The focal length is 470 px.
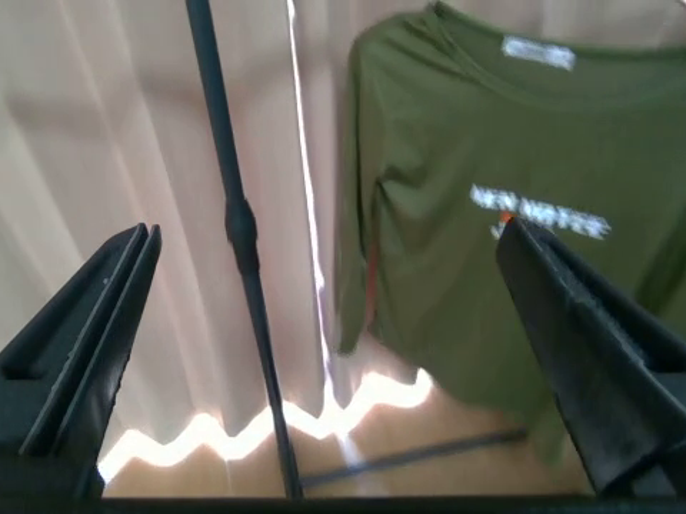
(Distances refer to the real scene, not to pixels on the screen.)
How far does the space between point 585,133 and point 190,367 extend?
757 millimetres

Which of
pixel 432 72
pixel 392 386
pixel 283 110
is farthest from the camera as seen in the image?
pixel 392 386

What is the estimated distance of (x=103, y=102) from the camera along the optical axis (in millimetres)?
523

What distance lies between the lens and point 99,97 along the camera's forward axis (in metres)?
0.52

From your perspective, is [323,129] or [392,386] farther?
[392,386]

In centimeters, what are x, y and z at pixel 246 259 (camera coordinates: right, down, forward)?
(-7.7, 0.1, 36.2)

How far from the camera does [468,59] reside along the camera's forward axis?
1.387 feet

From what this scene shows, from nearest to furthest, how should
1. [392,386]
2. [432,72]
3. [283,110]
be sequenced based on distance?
1. [432,72]
2. [283,110]
3. [392,386]

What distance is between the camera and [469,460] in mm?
1060

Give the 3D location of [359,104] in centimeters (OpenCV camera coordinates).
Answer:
(1.6, -16.0, 49.1)

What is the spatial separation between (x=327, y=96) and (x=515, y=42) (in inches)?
10.52

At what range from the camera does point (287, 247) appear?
0.75 metres

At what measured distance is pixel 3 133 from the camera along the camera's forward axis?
512mm

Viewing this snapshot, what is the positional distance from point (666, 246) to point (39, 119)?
0.67m

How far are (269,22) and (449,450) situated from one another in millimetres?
952

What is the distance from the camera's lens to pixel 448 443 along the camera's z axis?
108.7 centimetres

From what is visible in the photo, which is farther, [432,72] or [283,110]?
[283,110]

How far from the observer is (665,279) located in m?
0.46

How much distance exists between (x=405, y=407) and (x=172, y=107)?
2.911 feet

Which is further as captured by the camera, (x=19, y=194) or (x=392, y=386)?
(x=392, y=386)

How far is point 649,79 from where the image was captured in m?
0.37

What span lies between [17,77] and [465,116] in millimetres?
485

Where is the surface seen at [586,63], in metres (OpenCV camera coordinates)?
(0.191, -0.153, 0.385)
